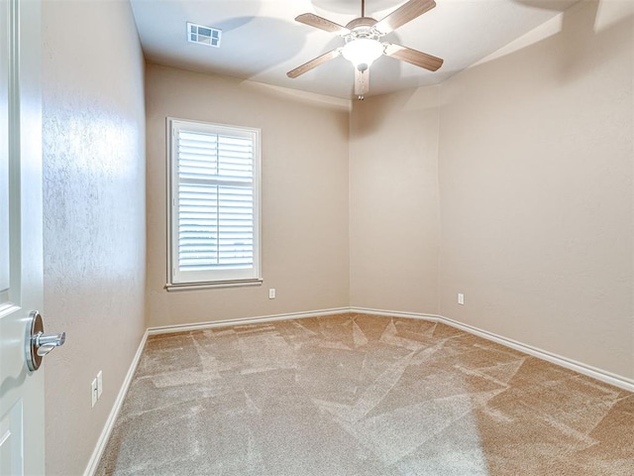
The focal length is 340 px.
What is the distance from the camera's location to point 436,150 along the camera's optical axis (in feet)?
14.0

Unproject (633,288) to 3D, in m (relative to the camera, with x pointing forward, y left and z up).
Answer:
(2.43, -2.29, -0.36)

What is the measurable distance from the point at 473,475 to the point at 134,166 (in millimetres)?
3134

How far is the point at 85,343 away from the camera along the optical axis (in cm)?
156

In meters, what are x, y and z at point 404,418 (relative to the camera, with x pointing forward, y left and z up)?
(2.07, -0.54, -1.11)

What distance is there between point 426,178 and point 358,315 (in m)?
2.01

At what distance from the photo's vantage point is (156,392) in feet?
7.89

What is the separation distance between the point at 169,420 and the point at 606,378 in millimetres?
3146

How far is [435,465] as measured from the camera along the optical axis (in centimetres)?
167

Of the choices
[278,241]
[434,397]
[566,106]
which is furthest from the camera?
[278,241]

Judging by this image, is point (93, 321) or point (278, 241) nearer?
point (93, 321)

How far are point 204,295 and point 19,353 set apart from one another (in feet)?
11.1

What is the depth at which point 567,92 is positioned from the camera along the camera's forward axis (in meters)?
2.84

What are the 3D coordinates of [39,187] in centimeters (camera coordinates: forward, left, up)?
(76, 63, 11)

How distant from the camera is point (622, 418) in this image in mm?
2064

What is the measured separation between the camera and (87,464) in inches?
60.7

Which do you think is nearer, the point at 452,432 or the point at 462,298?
the point at 452,432

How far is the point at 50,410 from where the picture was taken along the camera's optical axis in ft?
3.82

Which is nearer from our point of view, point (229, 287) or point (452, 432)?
point (452, 432)

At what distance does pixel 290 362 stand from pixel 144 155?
2538mm

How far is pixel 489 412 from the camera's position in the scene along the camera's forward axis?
2139mm

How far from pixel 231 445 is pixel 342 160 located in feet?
12.2

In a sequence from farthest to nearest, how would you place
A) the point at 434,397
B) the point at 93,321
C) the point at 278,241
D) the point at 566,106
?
the point at 278,241
the point at 566,106
the point at 434,397
the point at 93,321
